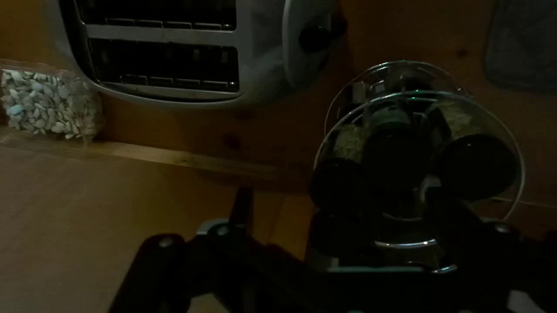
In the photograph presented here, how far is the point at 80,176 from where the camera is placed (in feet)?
1.580

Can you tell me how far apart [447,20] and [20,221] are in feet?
1.918

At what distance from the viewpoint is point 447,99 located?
0.272 m

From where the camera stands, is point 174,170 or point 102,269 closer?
point 102,269

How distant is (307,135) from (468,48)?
231 millimetres

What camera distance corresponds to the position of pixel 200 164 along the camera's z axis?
1.707ft

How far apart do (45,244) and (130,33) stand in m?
0.282

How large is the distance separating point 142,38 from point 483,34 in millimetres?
372

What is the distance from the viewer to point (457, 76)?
0.401m

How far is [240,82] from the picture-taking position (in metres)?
0.272

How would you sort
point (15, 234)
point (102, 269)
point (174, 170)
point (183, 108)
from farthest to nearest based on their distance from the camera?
point (174, 170) → point (15, 234) → point (102, 269) → point (183, 108)

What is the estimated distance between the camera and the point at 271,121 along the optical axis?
483 mm

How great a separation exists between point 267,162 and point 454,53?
29.9 centimetres

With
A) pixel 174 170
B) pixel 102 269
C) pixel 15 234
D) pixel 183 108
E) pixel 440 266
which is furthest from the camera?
pixel 174 170

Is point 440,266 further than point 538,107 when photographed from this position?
No

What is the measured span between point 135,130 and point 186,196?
171 mm

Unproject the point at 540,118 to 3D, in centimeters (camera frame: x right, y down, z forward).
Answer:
(32.9, -5.0, 40.5)

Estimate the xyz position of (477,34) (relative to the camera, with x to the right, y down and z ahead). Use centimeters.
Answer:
(23.0, -14.5, 37.5)

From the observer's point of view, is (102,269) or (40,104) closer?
(102,269)

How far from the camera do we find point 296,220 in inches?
17.42

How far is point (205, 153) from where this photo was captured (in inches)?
21.02

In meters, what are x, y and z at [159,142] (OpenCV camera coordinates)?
(-0.208, -0.026, 0.544)

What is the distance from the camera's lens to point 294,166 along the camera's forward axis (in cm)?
51.0
